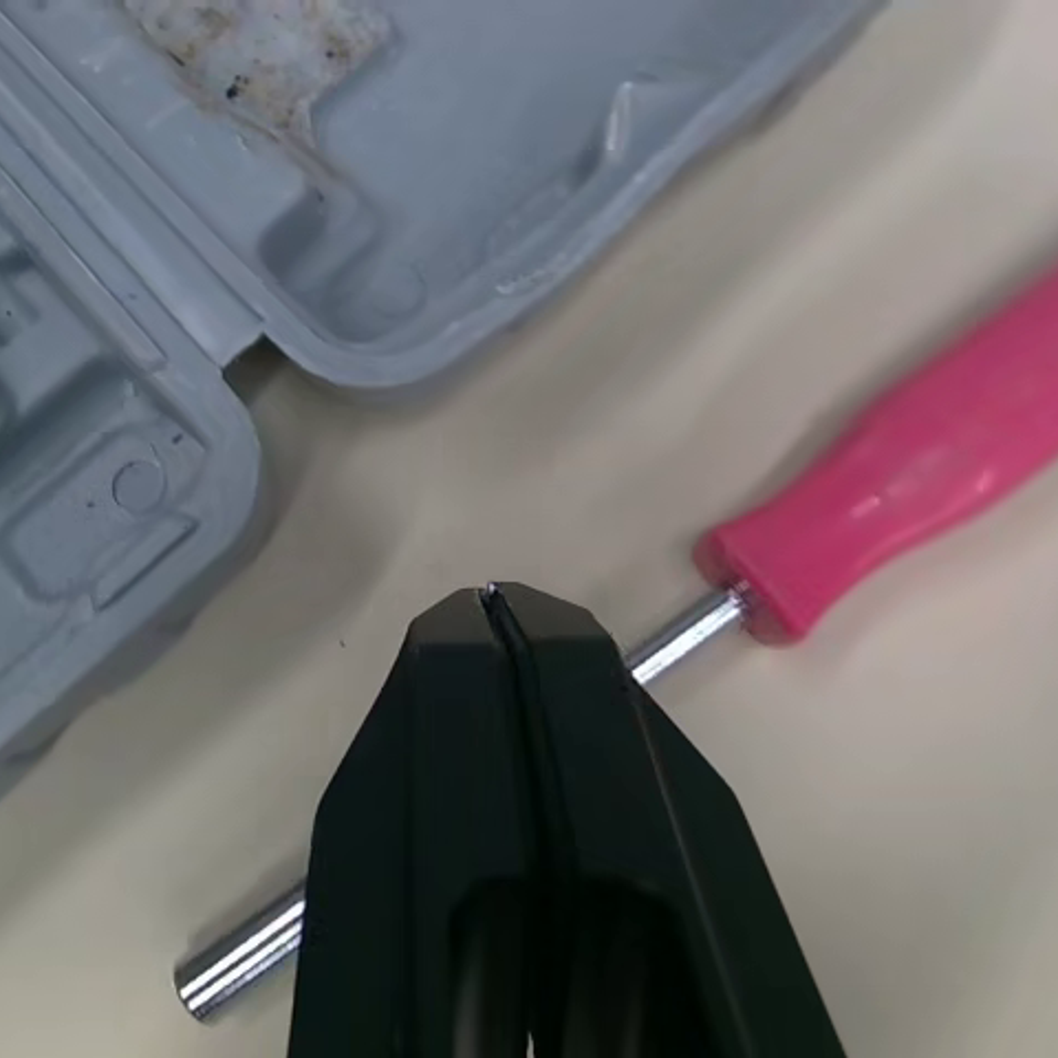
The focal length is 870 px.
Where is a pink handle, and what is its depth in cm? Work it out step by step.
Pixel: (959, 435)
Opposite edges: (892, 391), (980, 512)
Size in the image = sqrt((980 - 892)^2 + (512 - 391)^2) = 150 px
Physical size ≈ 1.9 cm
Depth = focal length * physical size / size in the image = 870 * 1.9 / 150 = 11.0 cm
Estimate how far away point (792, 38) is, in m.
0.12
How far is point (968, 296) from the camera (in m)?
0.13
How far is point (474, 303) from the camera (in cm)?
10.9
